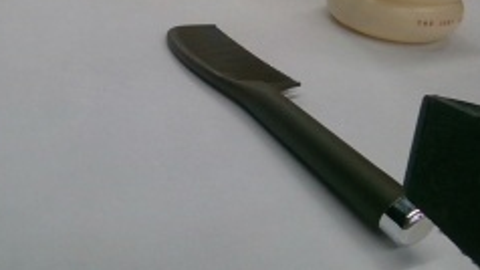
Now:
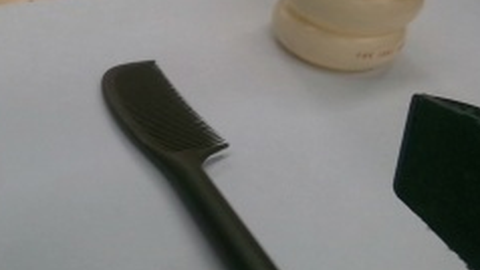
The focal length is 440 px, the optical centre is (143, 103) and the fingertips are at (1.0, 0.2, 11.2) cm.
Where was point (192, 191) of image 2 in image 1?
[270, 108]
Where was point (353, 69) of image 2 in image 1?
[414, 41]
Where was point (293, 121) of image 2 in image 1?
[360, 76]
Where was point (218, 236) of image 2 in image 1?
[304, 142]
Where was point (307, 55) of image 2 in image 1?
[366, 28]
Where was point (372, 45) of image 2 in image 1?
[432, 13]
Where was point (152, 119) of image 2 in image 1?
[221, 60]
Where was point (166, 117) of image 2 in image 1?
[234, 61]
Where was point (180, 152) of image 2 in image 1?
[253, 81]
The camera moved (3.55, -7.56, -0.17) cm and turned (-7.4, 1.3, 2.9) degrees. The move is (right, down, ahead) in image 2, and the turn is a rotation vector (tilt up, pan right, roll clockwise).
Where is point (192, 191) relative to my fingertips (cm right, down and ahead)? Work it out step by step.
Match in image 1: (270, 108)
Lens distortion: small
Corrected for the turn = (270, 108) rotated by (7.4, -1.3, -2.9) degrees = (259, 45)
Parallax in y = 45 - 191 = -146 px
Pixels from centre = 45 - 103 = -58 px
Depth = (focal length * move down - pixels from centre * move ahead) / parallax = (440 * (-7.56) - (-58) * (-0.17)) / (-146) = (-3326.4 - 9.86) / (-146) = -3336.26 / (-146) = 22.9 cm
Right of the camera = (x - centre x) * depth / focal length = (192 - 143) * 22.9 / 440 = 2.6 cm
Down from the camera = (y - centre y) * depth / focal length = (191 - 103) * 22.9 / 440 = 4.6 cm
From the fingertips = (right, down, depth) - fingertips = (2.6, 4.6, 22.9) - (1.0, 0.2, 11.2) = (1.6, 4.4, 11.7) cm
Is that point where the fingertips would close? no
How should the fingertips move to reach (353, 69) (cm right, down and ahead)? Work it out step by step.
Match in image 1: (414, 41)
Lens distortion: small
Corrected for the turn = (414, 41) rotated by (7.4, -1.3, -2.9) degrees = (403, -31)
Parallax in y = -31 - 69 = -100 px
Pixels from centre = -31 - 103 = -134 px
Depth = (focal length * move down - pixels from centre * move ahead) / parallax = (440 * (-7.56) - (-134) * (-0.17)) / (-100) = (-3326.4 - 22.78) / (-100) = -3349.18 / (-100) = 33.5 cm
Right of the camera = (x - centre x) * depth / focal length = (353 - 143) * 33.5 / 440 = 16.0 cm
Down from the camera = (y - centre y) * depth / focal length = (69 - 103) * 33.5 / 440 = -2.6 cm
From the fingertips = (right, down, depth) - fingertips = (16.0, -2.6, 33.5) - (1.0, 0.2, 11.2) = (15.0, -2.8, 22.3) cm
Is that point where the fingertips would close? no
